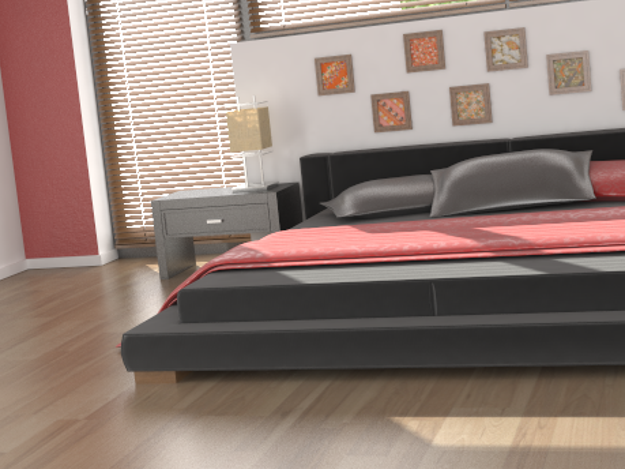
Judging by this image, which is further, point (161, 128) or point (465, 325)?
point (161, 128)

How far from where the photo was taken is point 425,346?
393cm

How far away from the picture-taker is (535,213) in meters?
4.98

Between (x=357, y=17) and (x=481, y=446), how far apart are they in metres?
3.73

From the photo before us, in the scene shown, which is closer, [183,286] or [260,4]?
[183,286]

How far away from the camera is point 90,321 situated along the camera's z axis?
547 cm

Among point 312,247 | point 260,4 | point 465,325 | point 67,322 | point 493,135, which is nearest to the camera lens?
point 465,325

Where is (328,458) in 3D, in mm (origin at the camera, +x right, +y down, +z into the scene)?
(42, 608, 3307)

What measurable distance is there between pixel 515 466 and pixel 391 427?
499 millimetres

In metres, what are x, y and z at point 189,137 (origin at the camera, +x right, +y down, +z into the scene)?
(-0.71, -0.57, 6.97)

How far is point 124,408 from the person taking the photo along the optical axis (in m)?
3.98

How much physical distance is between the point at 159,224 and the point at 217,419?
269 cm

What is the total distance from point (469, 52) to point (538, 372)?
260cm

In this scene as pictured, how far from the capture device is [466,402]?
3.71m

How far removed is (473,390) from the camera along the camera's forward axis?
12.6 ft

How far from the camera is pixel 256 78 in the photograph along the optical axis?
651cm

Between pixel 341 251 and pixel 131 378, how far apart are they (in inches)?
35.6

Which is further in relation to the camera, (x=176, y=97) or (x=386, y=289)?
(x=176, y=97)

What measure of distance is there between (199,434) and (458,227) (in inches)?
67.7

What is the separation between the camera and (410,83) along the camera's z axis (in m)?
6.28

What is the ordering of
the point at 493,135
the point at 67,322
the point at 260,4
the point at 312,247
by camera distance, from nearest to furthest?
the point at 312,247, the point at 67,322, the point at 493,135, the point at 260,4

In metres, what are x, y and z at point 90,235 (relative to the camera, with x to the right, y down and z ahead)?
(-1.31, 0.00, 7.07)

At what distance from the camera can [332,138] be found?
21.2ft
